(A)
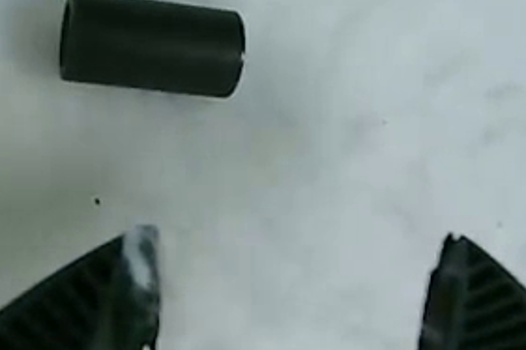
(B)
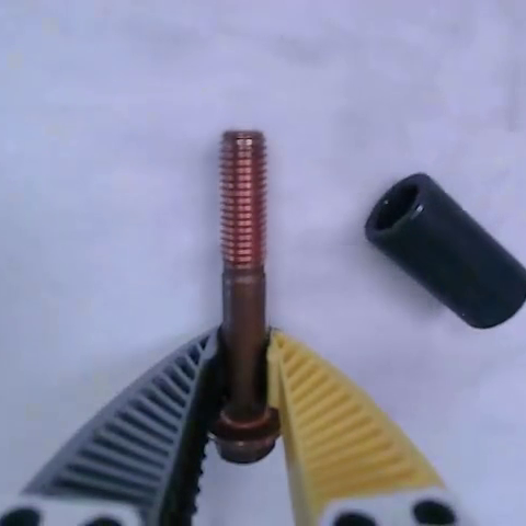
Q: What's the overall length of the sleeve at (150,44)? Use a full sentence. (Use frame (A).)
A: The actual length of the sleeve at (150,44) is close to 3.7 centimetres.
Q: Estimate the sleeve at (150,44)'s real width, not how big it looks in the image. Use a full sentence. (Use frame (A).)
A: The sleeve at (150,44) is approximately 1.8 centimetres in width.
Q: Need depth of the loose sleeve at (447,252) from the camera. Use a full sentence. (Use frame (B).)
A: The camera is separated from the loose sleeve at (447,252) by 10.9 centimetres.
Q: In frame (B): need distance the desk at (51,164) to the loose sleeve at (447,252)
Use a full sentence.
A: The distance of the desk at (51,164) from the loose sleeve at (447,252) is about 9.0 centimetres.
